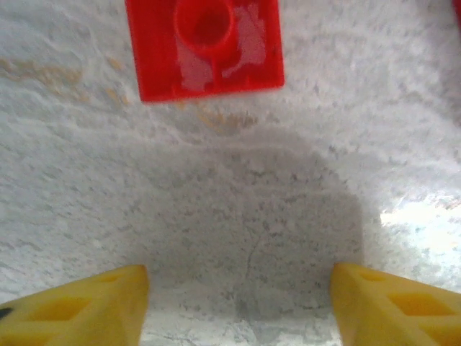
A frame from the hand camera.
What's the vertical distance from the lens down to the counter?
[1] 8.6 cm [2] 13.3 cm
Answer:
1
